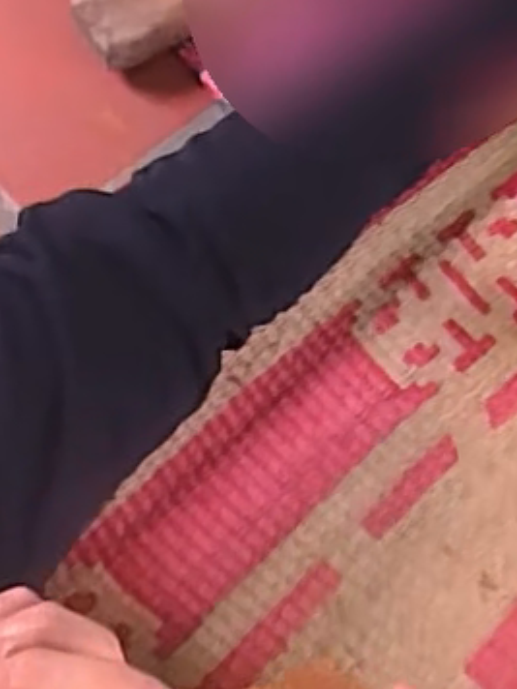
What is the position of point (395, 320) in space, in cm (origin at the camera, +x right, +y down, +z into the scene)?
(8.2, -1.4, 63.5)

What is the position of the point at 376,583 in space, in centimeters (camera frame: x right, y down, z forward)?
(6.6, 13.3, 59.9)

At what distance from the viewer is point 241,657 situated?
1.918 ft

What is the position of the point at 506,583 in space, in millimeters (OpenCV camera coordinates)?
(138, 133, 592)

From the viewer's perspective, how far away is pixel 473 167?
67.4 cm

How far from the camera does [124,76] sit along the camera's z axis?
0.718m

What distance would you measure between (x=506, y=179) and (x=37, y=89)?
0.310 m

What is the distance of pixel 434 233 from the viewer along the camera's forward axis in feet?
2.166

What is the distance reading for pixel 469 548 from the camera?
0.600m

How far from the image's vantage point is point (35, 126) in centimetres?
71.6

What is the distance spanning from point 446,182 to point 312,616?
27.8 cm

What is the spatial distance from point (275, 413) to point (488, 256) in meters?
0.162

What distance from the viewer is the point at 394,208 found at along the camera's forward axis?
66.3cm

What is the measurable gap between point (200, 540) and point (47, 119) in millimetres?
297

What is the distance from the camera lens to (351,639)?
58.7cm

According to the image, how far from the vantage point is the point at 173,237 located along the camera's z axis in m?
0.529

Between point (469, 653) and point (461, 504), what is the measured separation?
3.19 inches
